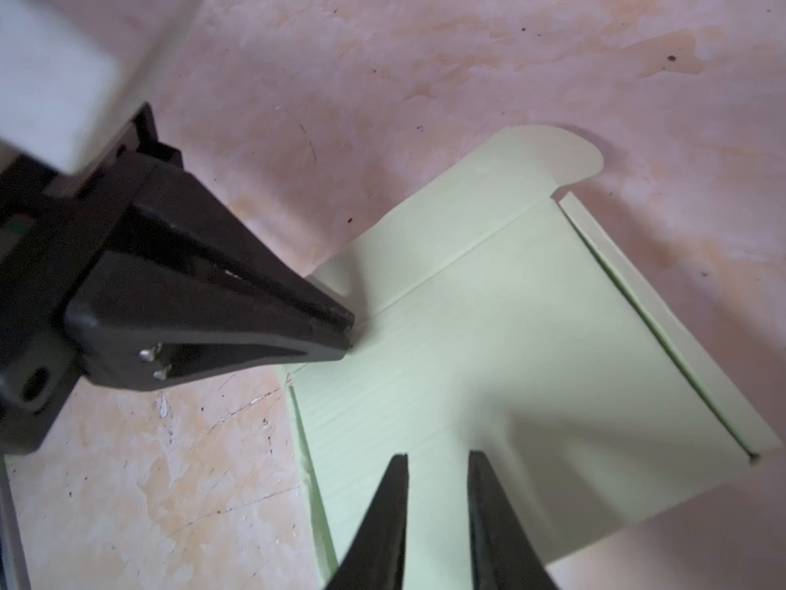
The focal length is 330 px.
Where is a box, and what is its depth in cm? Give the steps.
Position in the image: (517, 332)
Edges: (306, 498), (650, 284)
Size in the image = sqrt((650 - 306)**2 + (498 - 284)**2) = 405 px
Physical size ~ 15.4 cm
Depth = focal length * physical size / size in the image = 330 * 15.4 / 405 = 12.5 cm
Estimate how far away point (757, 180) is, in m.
0.149
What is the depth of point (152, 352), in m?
0.109
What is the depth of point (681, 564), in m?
0.123
